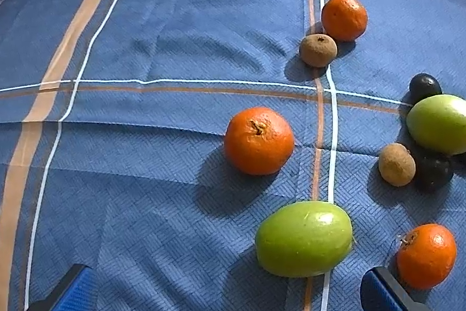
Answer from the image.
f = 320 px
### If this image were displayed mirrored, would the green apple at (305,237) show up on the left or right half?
left

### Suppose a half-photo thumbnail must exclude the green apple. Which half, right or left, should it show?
left

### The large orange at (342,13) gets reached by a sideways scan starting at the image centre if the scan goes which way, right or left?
right

